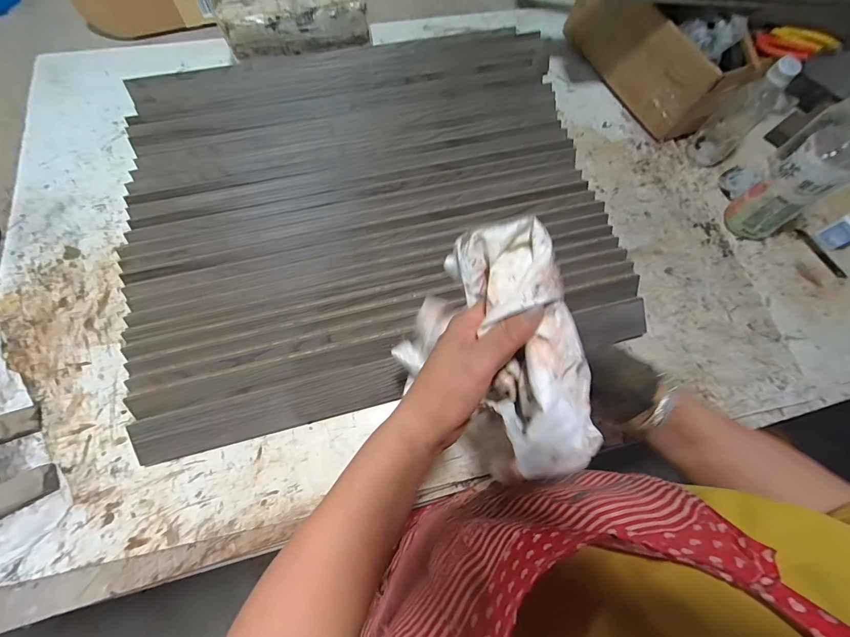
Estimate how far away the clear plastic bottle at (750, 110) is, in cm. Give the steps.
Opposite edges: (795, 57), (694, 163)
Real size ≈ 22.0 cm
Size in the image = √((795 − 694)² + (163 − 57)²) = 146 px
Focal length ≈ 360 px
Depth = focal length × real size ÷ size in the image = 360 × 22.0 ÷ 146 = 54.2 cm
